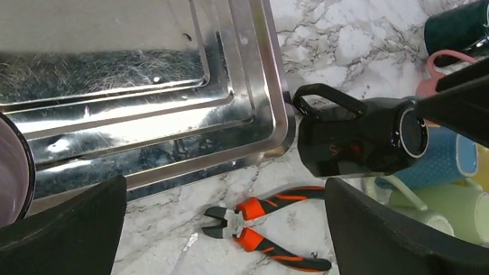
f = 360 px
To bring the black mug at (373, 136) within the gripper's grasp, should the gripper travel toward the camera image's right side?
yes
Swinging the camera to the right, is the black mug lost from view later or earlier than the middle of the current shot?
later
